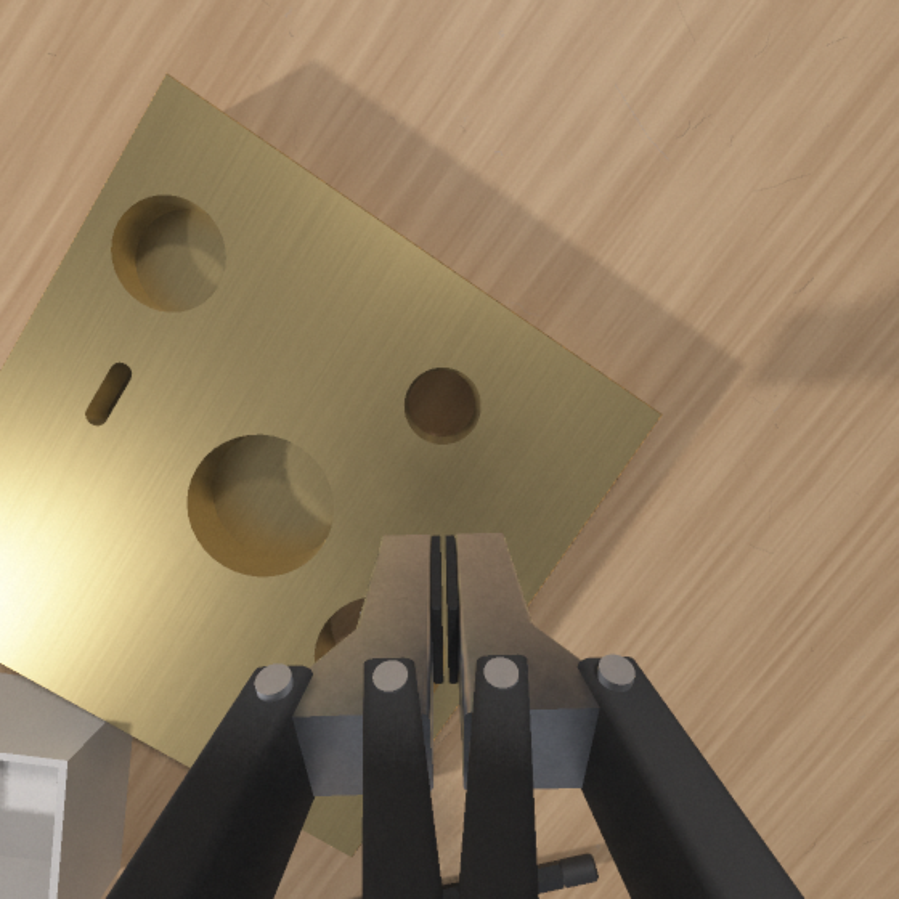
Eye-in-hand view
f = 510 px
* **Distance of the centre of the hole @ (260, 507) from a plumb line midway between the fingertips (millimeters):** 54
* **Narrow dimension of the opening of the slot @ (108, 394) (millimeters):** 6
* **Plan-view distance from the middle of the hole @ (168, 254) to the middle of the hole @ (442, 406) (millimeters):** 87
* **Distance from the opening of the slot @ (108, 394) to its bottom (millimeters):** 10
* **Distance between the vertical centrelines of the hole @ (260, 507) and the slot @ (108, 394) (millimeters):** 54
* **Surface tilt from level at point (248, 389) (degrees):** 0
